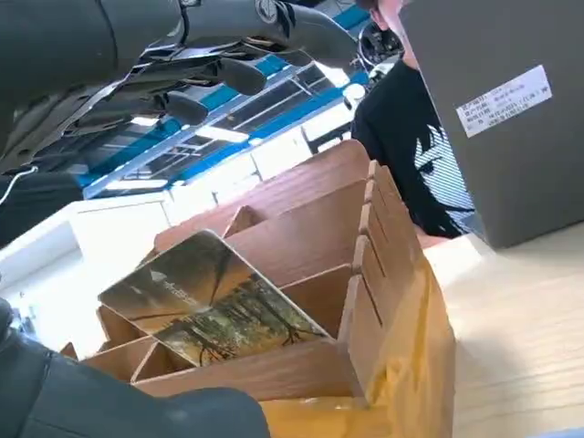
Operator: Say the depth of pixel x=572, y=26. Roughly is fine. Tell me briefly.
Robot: 0.30 meters or so.
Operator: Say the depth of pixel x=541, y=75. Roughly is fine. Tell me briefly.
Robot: 0.32 meters or so.
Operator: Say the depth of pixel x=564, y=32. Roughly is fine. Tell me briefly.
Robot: 0.30 meters or so.
